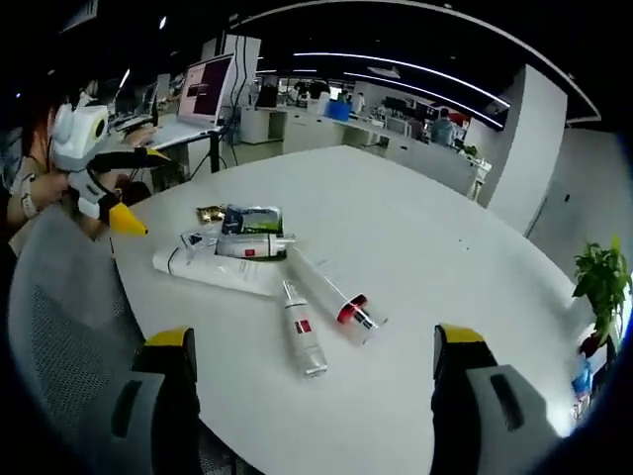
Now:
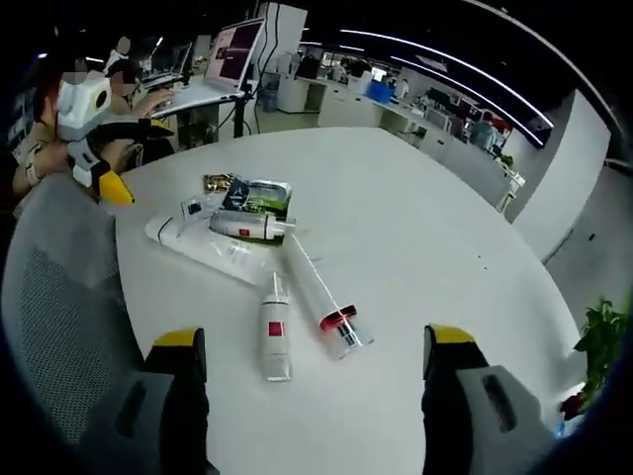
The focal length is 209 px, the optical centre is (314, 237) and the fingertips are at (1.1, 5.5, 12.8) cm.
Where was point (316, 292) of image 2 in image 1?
[326, 291]
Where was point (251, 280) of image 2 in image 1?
[266, 292]
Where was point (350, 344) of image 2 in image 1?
[368, 327]
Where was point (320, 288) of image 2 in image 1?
[329, 287]
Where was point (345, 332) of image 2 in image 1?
[361, 318]
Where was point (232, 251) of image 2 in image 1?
[243, 270]
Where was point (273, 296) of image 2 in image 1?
[291, 300]
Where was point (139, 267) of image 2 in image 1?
[151, 299]
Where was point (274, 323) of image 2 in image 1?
[300, 321]
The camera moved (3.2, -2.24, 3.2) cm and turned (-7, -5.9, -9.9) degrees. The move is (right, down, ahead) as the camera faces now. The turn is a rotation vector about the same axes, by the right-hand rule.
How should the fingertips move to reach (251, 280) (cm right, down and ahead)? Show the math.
In image 1: (266, 292)
Lens distortion: small
Corrected for the turn = (266, 292) rotated by (7, 5.9, 9.9) degrees = (283, 258)
Shift in x = 283 - 251 = 32 px
Pixels from centre = 283 - 314 = -31 px
Depth = (focal length × move right - pixels from centre × move ahead) / shift = (209 × 3.2 - (-31) × 3.2) / 32 = (668.8 - (-99.2)) / 32 = 768 / 32 = 24.0 cm
Right of the camera ≈ -7.6 cm
Down from the camera ≈ 5.3 cm
Offset = (right, down, depth) - fingertips = (-7.6, 5.3, 24.0) - (1.1, 5.5, 12.8) = (-8.7, -0.2, 11.2) cm
If I closed now, would that point be between the fingertips? no
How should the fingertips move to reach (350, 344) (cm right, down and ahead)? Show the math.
In image 1: (368, 327)
Lens distortion: small
Corrected for the turn = (368, 327) rotated by (7, 5.9, 9.9) degrees = (374, 310)
Shift in y = 310 - 344 = -34 px
Pixels from centre = 310 - 237 = 73 px
Depth = (focal length × move down - pixels from centre × move ahead) / shift = (209 × (-2.24) - 73 × 3.2) / (-34) = (-468.16 - 233.6) / (-34) = -701.76 / (-34) = 20.6 cm
Right of the camera ≈ 4.0 cm
Down from the camera ≈ 11.8 cm
Offset = (right, down, depth) - fingertips = (4.0, 11.8, 20.6) - (1.1, 5.5, 12.8) = (2.9, 6.3, 7.8) cm
If I closed now, would that point be between the fingertips? no
